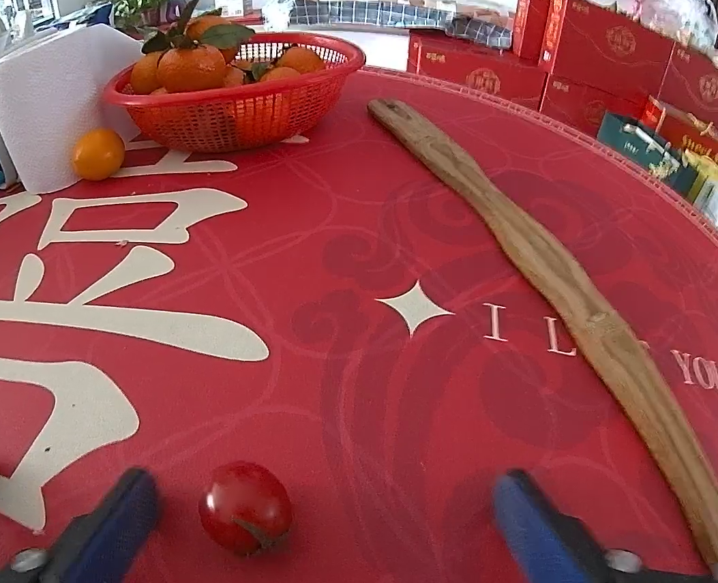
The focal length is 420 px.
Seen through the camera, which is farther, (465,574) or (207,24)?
(207,24)

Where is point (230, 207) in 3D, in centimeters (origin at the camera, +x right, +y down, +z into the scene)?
(-6.2, -4.3, 19.9)

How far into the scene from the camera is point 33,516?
0.088 meters

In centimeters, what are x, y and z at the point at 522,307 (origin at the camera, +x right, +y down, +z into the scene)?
(6.7, 0.5, 16.4)

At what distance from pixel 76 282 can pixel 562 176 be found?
0.290 metres

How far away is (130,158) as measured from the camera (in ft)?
0.788

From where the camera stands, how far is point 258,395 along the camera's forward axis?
128mm

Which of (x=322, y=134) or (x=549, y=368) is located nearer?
(x=549, y=368)

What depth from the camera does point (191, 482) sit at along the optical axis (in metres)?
0.106

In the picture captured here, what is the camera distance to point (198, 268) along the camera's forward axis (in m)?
0.168

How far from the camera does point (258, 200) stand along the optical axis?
0.204 m

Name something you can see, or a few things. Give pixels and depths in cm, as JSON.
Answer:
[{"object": "long wooden stick", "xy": [560, 296], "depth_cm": 16.1}, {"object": "red cherry tomato", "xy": [245, 507], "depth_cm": 8.8}]

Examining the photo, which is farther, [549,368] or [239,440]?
[549,368]

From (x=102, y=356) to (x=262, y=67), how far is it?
0.675 ft

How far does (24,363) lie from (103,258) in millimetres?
63

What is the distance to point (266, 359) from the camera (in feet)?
0.454

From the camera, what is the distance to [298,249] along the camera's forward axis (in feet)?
0.586

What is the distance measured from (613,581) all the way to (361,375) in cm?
9.9
